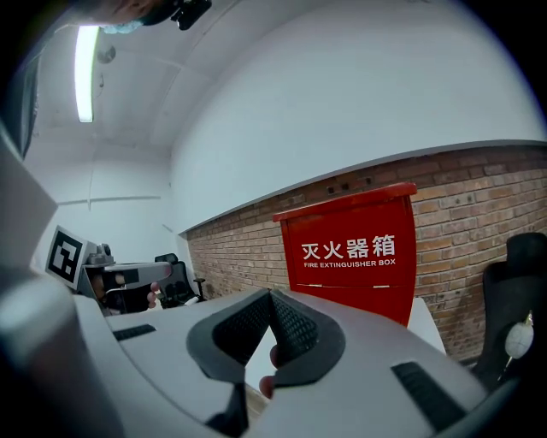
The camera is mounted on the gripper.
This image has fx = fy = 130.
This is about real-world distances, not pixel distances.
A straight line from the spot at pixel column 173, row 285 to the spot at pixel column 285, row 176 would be 6.4 ft long.
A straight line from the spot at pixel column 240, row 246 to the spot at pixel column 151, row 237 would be 5.9 ft long.
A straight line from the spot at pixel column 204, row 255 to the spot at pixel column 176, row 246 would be 2.6 ft long.
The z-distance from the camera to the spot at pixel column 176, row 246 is 6.4 ft.
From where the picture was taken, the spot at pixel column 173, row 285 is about 4.8 ft away.
